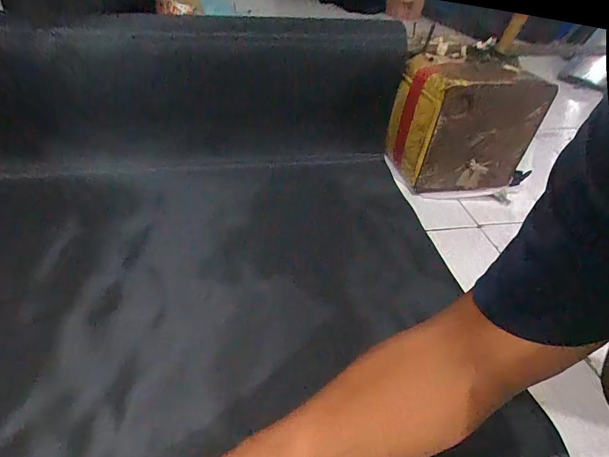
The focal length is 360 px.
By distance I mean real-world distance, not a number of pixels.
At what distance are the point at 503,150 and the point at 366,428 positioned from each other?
667 mm

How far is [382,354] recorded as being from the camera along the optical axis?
0.308 m

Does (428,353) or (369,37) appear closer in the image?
(428,353)

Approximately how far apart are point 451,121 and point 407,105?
0.119 m

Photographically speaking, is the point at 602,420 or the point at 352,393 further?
the point at 602,420

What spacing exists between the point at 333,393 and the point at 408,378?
0.063 metres

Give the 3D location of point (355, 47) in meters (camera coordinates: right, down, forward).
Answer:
(0.096, -0.338, 0.674)

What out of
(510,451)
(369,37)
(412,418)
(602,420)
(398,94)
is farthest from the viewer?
(398,94)

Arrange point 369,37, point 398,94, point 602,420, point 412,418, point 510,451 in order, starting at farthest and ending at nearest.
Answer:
point 398,94, point 369,37, point 602,420, point 510,451, point 412,418

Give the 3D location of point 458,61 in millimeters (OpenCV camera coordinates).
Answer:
(309, -336, 726)

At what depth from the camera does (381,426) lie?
0.289 metres

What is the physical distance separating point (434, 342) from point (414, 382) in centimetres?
3.6

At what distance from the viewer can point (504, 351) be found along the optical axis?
0.268 metres

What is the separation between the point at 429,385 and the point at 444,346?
3.3 centimetres

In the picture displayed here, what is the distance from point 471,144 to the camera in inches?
28.33

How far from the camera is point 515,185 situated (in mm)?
807

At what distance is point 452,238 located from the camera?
2.286ft

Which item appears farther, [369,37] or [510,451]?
[369,37]

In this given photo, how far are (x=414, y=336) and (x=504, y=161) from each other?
24.18 inches

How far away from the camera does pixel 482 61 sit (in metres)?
0.740

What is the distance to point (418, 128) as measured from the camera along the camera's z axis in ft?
2.386

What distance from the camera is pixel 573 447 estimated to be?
448mm

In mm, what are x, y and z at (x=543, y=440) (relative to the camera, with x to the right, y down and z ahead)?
(269, 238, 405)
